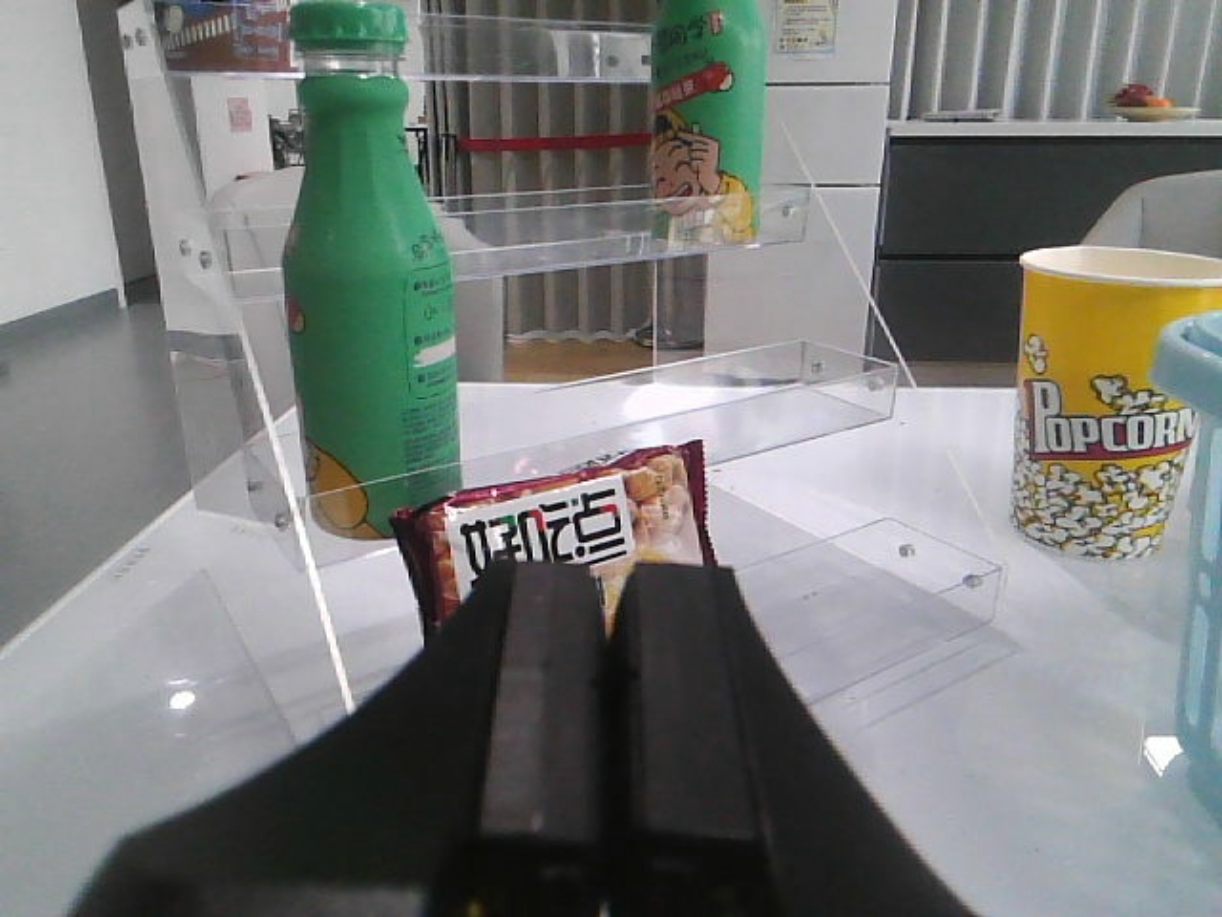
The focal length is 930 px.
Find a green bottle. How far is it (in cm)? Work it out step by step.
Location: (367, 287)
Opposite edges: (284, 271), (454, 264)
Size in pixels = √((454 - 284)² + (271 - 264)²) = 170 px
Real size ≈ 6.4 cm
Depth = focal length × real size / size in pixels = 930 × 6.4 / 170 = 35.0 cm
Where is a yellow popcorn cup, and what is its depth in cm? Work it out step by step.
Location: (1112, 402)
Opposite edges: (1110, 559), (1122, 250)
Size in pixels = √((1122 - 1110)² + (559 - 250)²) = 309 px
Real size ≈ 19.2 cm
Depth = focal length × real size / size in pixels = 930 × 19.2 / 309 = 57.8 cm
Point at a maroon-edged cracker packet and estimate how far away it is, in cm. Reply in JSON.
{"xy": [558, 541], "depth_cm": 37.0}
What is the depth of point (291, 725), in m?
0.430
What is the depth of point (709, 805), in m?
0.072
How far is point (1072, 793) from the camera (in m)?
0.386
